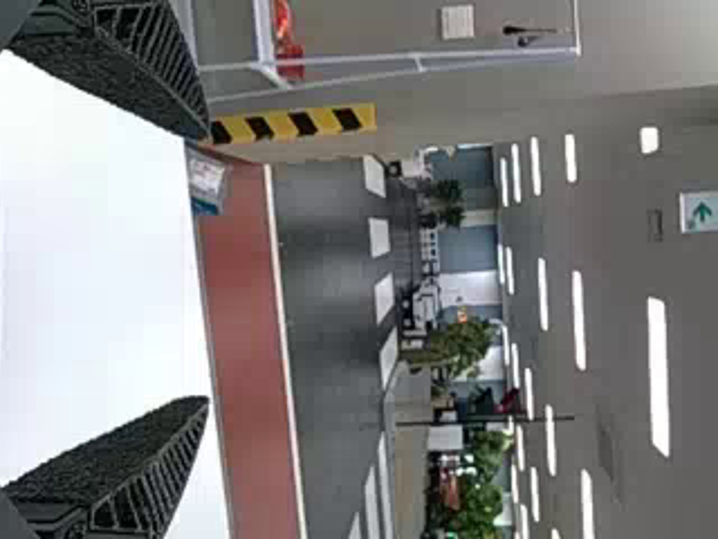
What is the depth value of point (553, 252)?
24.5 feet
Depth reading at point (63, 138)?
1.2 feet
Of point (582, 117) and point (387, 355), is the latter farther from the camera? Yes or no?
yes
Which one is closer up, point (609, 43) or point (335, 315)?
point (609, 43)
For this image, is point (712, 216) less than 6.6 feet away from the camera? Yes or no?
no
Point (63, 138) to point (553, 252), how far?
25.7 feet
